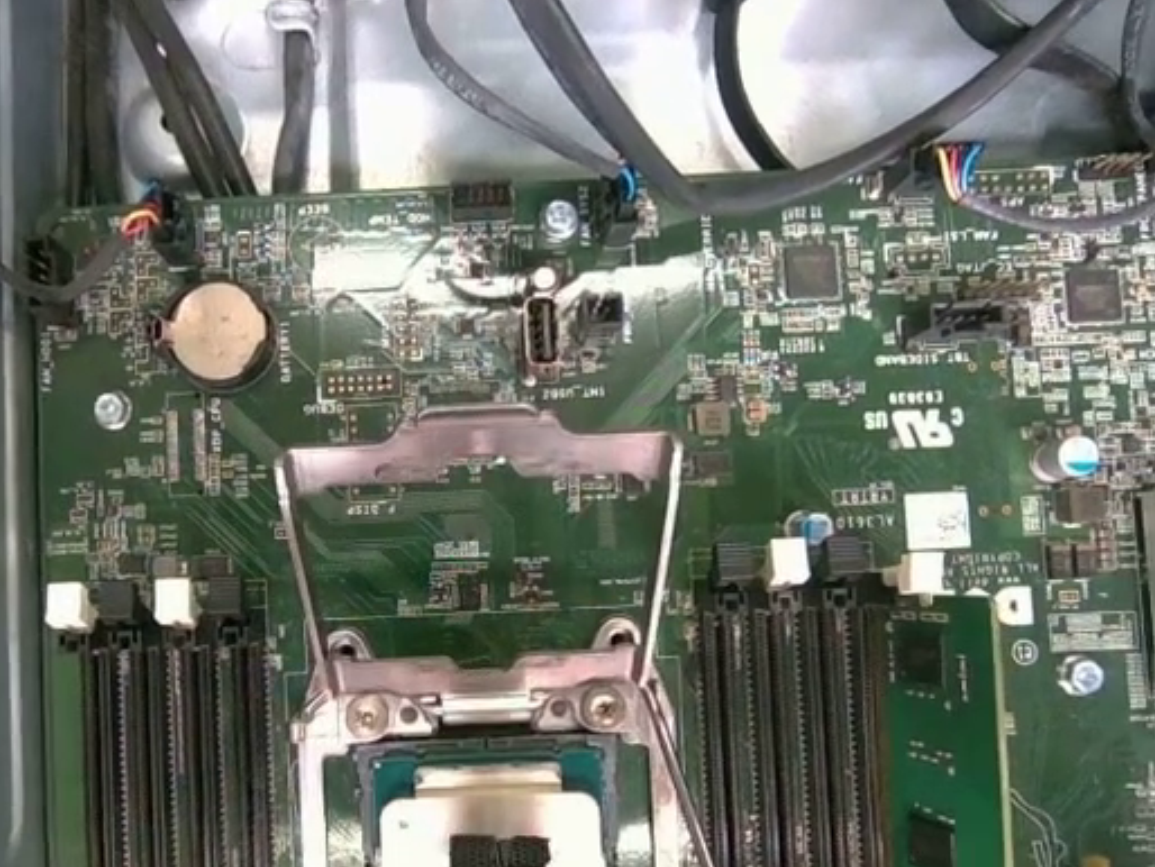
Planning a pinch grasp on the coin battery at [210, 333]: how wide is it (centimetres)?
Roughly 2.3 centimetres.

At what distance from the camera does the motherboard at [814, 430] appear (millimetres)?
Roughly 182 millimetres from the viewpoint.

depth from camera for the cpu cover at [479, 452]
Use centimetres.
Close to 18.0 centimetres.

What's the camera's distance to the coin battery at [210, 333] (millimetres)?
Looks like 180 millimetres.

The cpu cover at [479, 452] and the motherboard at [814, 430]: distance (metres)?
My estimate is 0.069 metres.

